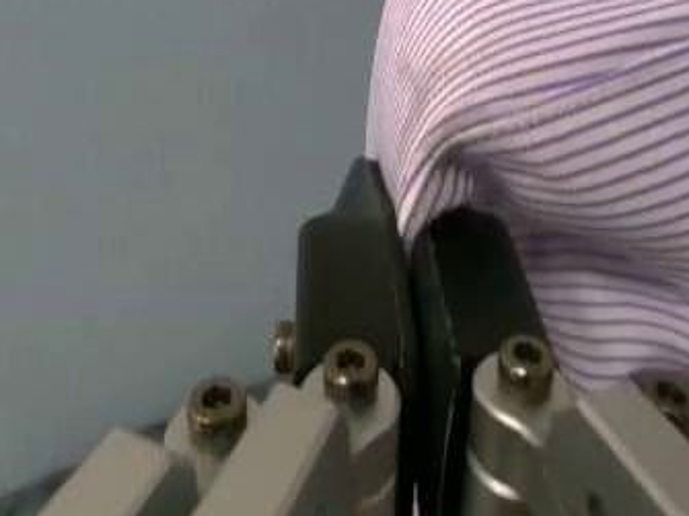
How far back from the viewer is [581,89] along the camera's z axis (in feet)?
0.359

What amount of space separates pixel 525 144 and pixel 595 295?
0.031 m

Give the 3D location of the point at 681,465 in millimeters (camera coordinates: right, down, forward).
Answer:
(36, 16, 73)

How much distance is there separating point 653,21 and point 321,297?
6.5 centimetres

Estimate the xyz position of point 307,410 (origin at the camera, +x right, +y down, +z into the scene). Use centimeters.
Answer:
(-0.5, 1.4, 8.3)

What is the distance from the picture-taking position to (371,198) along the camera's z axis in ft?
0.426

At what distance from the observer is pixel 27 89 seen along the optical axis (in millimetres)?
463

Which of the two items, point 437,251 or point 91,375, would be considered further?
point 91,375

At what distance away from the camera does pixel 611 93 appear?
11.0cm

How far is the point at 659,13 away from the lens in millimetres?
110

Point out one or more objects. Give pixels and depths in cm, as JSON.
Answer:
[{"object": "shirt", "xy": [659, 122], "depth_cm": 11.1}]

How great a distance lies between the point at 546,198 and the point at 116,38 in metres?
0.400

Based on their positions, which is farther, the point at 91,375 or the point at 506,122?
the point at 91,375

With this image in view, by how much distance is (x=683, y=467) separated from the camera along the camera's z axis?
73 mm

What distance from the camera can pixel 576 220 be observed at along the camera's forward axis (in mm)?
119

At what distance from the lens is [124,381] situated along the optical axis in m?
0.608

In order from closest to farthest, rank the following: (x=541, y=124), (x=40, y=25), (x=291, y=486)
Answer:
1. (x=291, y=486)
2. (x=541, y=124)
3. (x=40, y=25)

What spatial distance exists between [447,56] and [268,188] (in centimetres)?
41.6
